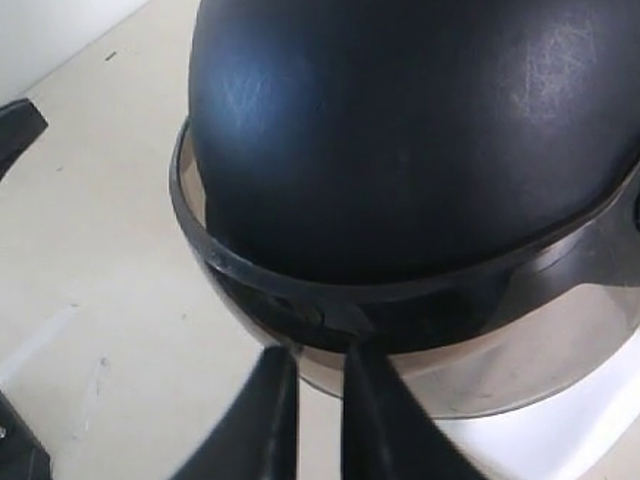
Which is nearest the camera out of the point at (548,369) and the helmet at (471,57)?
the helmet at (471,57)
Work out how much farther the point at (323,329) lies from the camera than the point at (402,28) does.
3.5 centimeters
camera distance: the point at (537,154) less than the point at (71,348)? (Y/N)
Y
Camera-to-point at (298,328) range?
26.3 centimeters
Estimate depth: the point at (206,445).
8.7 centimeters
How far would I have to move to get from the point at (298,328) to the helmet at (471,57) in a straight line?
11.2 centimeters
